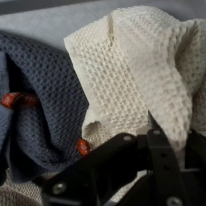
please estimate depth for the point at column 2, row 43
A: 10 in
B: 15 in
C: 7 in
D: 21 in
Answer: C
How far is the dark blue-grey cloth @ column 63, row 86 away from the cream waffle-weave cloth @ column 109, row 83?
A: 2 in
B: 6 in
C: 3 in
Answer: A
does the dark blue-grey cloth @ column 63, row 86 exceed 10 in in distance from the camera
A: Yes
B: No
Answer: B
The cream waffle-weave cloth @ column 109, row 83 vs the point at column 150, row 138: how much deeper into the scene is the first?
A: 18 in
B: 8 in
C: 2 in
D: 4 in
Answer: C
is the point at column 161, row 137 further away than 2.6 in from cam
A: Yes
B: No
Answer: A
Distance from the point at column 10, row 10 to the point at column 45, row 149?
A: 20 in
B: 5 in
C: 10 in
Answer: B
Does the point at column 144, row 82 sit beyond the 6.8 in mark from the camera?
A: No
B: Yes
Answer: A
